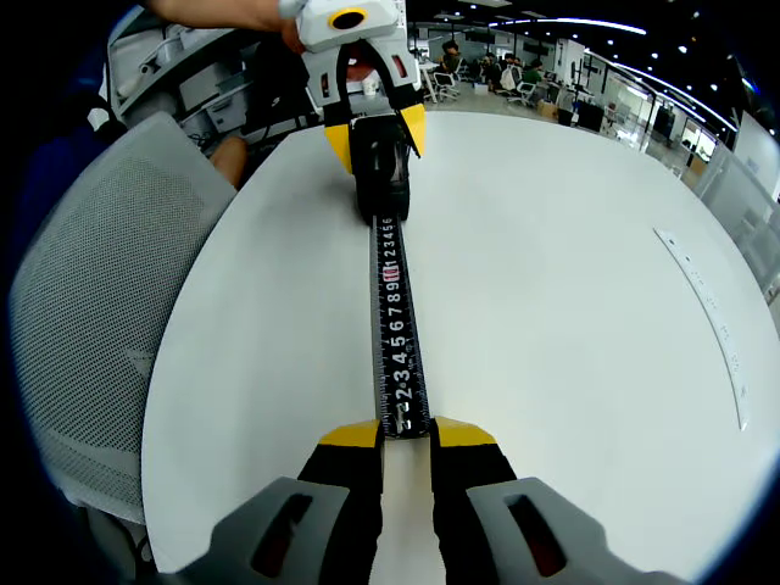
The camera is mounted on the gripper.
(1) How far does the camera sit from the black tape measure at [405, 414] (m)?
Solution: About 0.113 m
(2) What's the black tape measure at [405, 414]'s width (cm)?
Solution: About 2.3 cm
